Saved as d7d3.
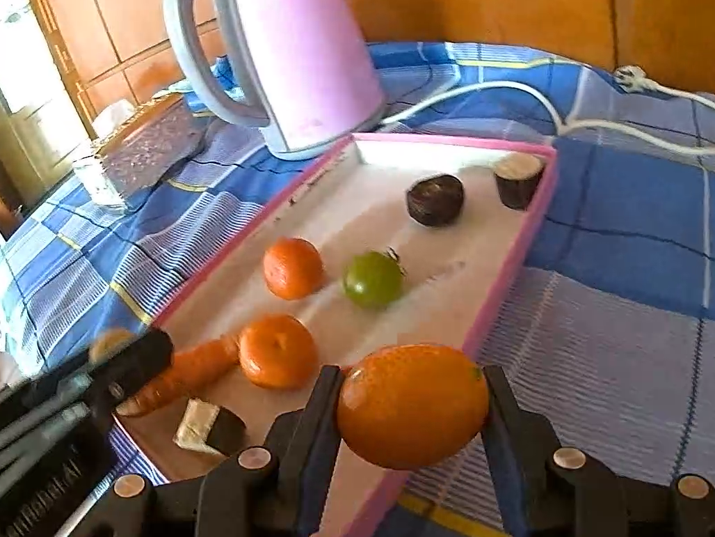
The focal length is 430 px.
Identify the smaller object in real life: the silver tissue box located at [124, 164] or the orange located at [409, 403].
the orange

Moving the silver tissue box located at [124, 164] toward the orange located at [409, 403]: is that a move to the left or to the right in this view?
right

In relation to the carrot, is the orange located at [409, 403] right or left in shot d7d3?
right

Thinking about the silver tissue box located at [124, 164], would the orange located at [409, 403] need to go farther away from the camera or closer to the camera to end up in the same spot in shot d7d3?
farther

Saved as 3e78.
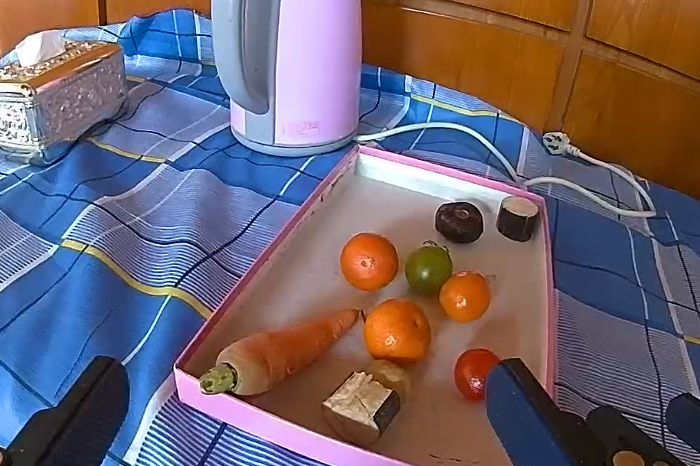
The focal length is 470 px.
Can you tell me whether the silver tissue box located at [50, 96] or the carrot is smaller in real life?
the carrot

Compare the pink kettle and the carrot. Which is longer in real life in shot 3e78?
the pink kettle

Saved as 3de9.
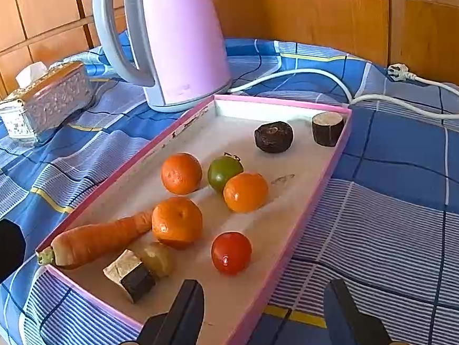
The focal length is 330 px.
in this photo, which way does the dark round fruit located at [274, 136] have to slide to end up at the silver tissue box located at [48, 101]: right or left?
left

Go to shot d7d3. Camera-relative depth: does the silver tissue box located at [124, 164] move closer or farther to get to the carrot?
closer

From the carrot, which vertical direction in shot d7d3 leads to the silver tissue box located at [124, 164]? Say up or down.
up

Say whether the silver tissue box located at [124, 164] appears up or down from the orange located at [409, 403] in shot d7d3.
up

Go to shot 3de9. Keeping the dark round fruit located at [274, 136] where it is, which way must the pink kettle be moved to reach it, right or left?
right

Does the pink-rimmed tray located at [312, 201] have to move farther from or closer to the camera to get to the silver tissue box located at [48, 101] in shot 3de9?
farther

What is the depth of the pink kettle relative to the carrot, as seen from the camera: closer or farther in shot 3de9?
farther

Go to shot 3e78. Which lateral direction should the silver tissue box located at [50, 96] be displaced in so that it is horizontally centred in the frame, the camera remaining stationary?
right

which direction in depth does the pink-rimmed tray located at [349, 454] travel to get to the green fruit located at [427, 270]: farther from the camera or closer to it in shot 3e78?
farther

